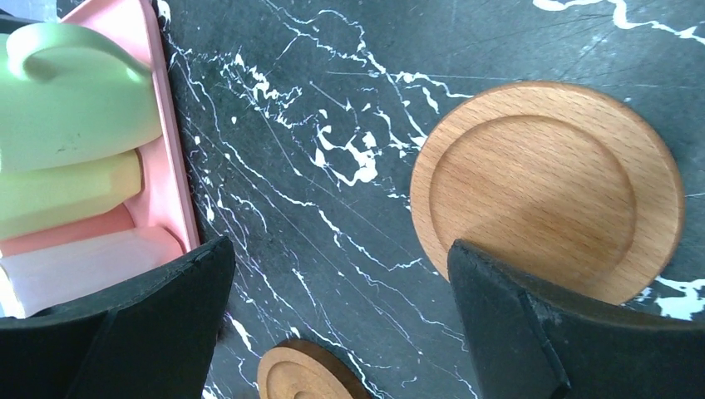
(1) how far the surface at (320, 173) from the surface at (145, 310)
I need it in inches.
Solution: 4.9 inches
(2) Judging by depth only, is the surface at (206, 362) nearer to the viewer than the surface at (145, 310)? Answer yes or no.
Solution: no
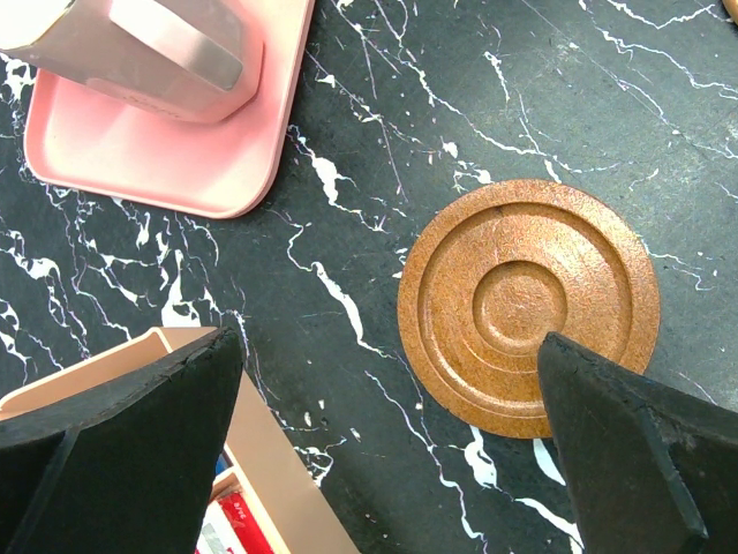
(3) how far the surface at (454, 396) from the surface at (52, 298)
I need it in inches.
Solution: 11.8 inches
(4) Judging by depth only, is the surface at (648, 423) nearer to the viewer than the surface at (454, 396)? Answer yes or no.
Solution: yes
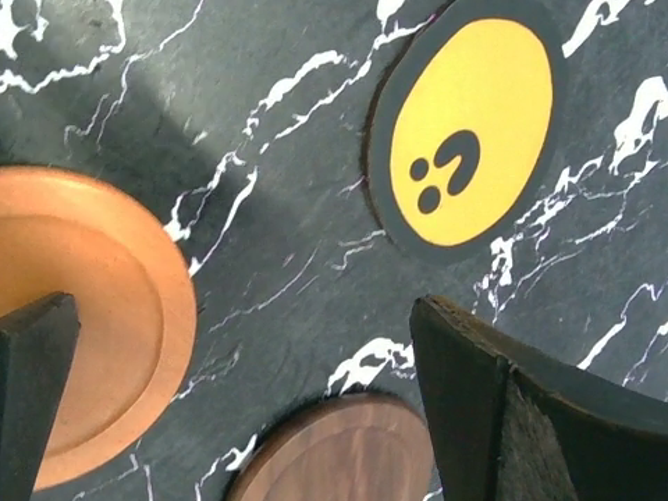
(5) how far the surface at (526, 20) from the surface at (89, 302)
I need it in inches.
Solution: 6.3 inches
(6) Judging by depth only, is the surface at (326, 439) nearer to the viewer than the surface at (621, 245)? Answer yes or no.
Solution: yes
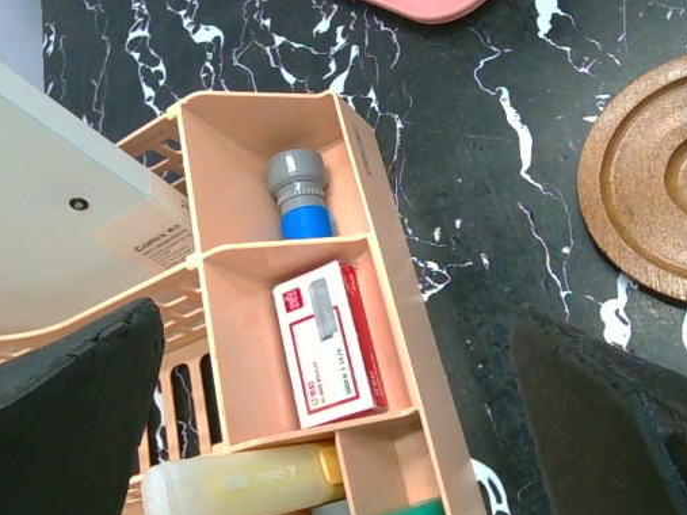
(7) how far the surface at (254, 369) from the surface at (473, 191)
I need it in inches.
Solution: 5.3 inches
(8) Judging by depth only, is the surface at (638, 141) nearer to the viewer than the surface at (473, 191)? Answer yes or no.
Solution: yes
